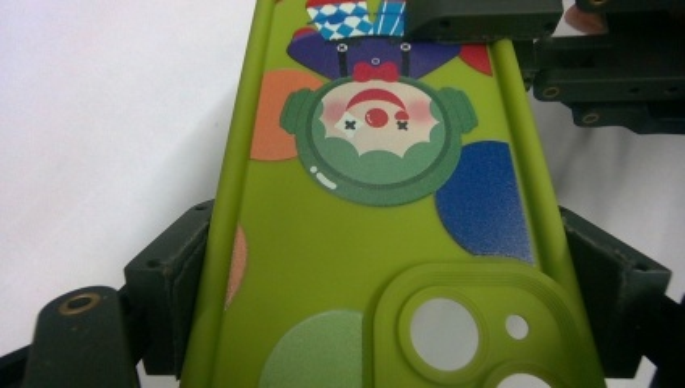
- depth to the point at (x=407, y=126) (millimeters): 76
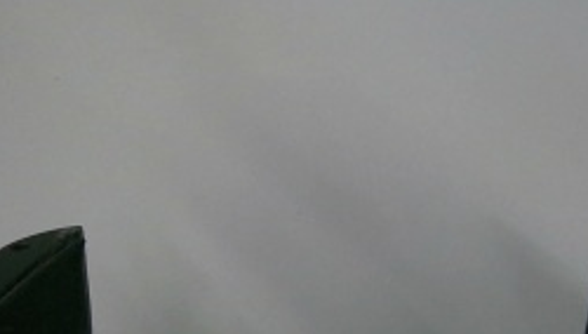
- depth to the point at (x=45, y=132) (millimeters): 165
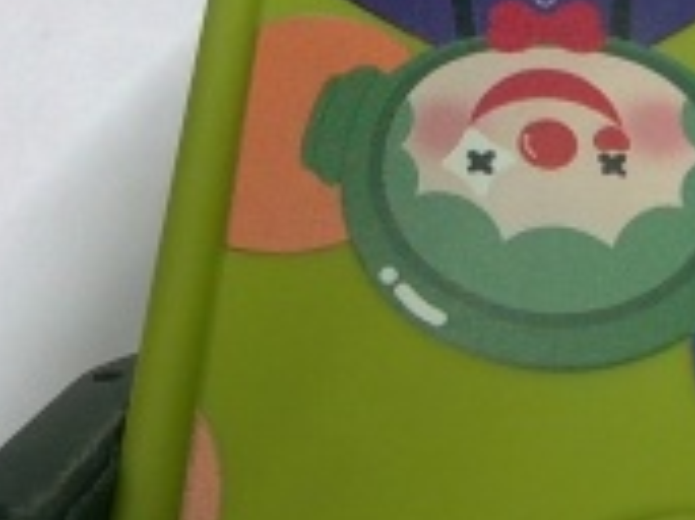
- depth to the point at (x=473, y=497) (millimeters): 64
